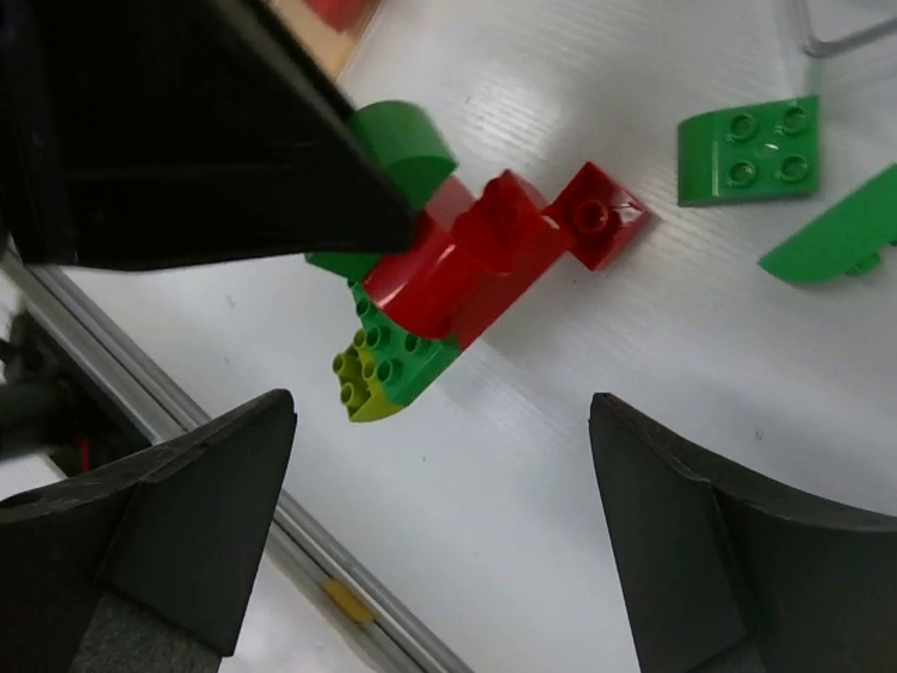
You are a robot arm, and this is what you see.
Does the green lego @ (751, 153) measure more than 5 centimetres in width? No.
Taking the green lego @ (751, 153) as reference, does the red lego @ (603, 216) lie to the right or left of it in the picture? Left.
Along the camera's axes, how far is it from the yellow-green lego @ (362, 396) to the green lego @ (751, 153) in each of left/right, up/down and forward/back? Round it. 14 centimetres right / 9 centimetres up / 2 centimetres back.
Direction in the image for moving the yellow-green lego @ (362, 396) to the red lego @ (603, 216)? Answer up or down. Up.
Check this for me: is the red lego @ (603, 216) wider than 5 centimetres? No.
